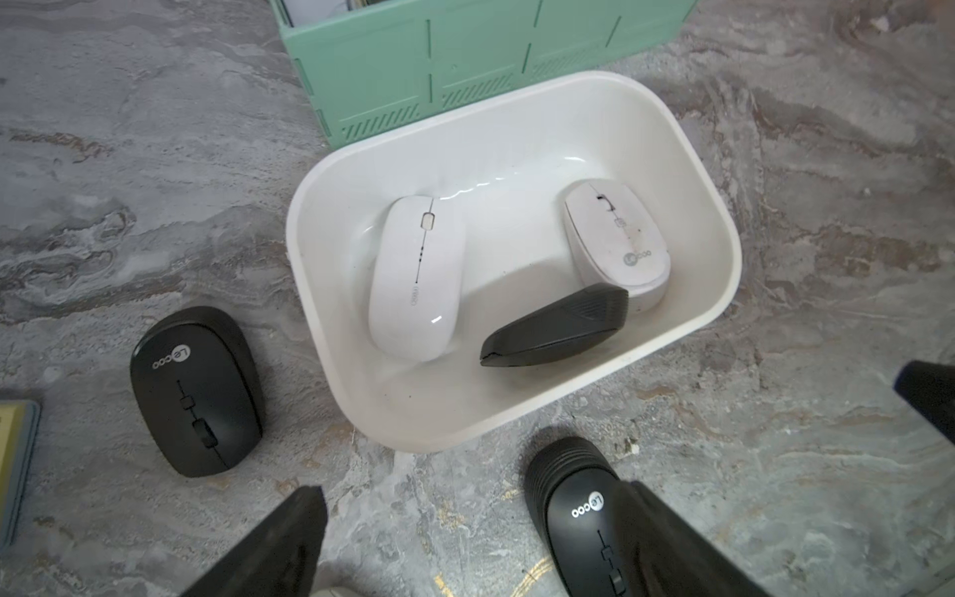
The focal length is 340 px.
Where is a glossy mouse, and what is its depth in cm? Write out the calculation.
Pixel: (416, 279)
Opposite edges: (405, 358), (431, 196)
Size in pixels = √((431 - 405)² + (358 - 196)²) = 164 px
Real size ≈ 10.6 cm
Depth = focal length · real size / size in pixels = 340 · 10.6 / 164 = 22.0 cm
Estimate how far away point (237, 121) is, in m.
0.26
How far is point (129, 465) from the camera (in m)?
0.21
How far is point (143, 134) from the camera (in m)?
0.25
